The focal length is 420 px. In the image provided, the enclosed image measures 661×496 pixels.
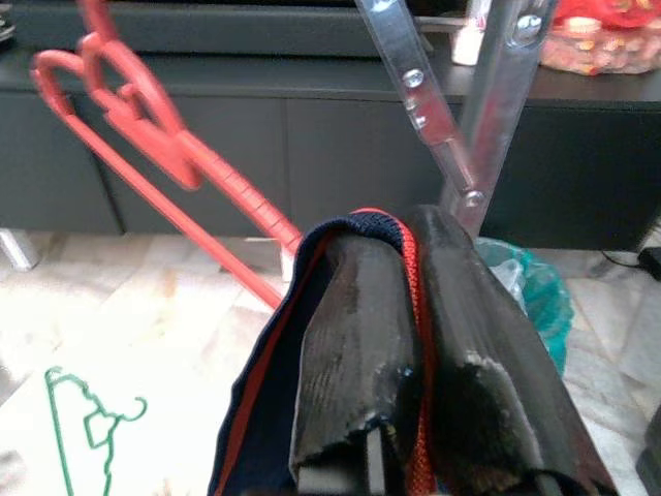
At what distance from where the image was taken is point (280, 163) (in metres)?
0.778

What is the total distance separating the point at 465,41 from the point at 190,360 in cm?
86.4

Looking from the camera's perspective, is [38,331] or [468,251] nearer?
[468,251]

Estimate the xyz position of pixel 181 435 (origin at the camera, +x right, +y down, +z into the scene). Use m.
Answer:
(-0.286, 0.373, 0.785)

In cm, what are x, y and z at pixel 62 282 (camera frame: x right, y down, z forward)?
(-69.9, 11.4, 107.5)

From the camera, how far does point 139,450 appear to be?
766 millimetres

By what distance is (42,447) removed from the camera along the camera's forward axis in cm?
76.8

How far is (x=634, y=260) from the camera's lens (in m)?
1.152

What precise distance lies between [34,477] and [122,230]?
0.474 meters

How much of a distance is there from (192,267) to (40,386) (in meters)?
0.422

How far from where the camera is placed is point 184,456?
75.7 centimetres

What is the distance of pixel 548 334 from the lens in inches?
26.21

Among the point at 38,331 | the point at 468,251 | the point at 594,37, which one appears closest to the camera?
the point at 468,251

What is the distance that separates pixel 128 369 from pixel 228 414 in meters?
0.908

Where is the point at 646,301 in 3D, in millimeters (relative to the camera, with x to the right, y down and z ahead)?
(805, 161, 1064)

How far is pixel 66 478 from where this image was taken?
0.728 meters

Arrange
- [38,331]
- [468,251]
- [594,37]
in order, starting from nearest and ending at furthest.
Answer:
[468,251], [594,37], [38,331]

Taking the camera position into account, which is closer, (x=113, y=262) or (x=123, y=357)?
(x=123, y=357)

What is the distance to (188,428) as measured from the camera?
797mm

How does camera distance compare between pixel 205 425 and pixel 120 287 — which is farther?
pixel 120 287

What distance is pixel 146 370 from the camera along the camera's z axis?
88.9 centimetres

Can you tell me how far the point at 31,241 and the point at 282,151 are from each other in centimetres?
79.3

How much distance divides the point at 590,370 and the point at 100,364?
106.7cm
